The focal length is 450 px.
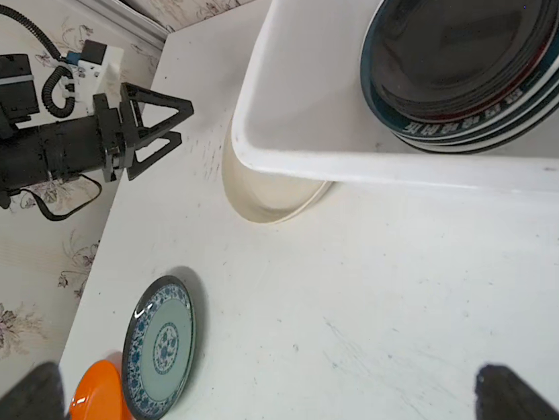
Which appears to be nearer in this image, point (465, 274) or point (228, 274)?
point (465, 274)

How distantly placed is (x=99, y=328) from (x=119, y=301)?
56mm

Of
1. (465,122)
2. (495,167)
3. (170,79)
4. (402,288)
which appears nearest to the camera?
(495,167)

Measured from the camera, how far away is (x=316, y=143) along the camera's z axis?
377 millimetres

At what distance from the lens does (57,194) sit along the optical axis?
0.815m

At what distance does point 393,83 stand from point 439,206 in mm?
99

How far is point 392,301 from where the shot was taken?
381 mm

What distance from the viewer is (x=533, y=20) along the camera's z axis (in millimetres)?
285

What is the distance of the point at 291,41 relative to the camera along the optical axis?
0.354 metres

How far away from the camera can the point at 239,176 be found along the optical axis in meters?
0.562

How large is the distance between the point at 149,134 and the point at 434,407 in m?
0.332

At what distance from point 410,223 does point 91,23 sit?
724mm

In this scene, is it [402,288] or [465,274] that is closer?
[465,274]

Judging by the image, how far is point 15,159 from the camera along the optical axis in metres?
0.432

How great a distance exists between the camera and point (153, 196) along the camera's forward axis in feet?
2.347

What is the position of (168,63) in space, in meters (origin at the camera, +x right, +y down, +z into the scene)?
(-0.207, -0.258, 0.813)

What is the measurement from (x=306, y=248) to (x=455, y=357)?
167mm

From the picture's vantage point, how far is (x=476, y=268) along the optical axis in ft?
1.114

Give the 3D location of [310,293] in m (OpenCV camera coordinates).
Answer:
(0.028, 0.070, 0.443)

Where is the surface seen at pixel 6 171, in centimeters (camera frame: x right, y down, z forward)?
(-26.7, -3.6, 43.2)

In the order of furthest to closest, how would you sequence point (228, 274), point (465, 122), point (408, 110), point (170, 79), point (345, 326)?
point (170, 79)
point (228, 274)
point (345, 326)
point (408, 110)
point (465, 122)

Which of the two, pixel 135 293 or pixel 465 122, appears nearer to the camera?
pixel 465 122

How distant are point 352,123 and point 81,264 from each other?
25.47 inches
